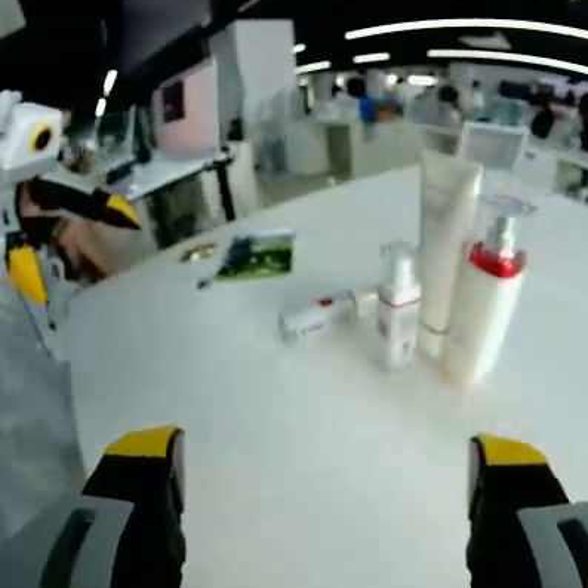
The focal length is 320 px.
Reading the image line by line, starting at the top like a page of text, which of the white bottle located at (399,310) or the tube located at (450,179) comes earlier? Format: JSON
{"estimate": "the tube"}
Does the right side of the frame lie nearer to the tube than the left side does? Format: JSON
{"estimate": "yes"}
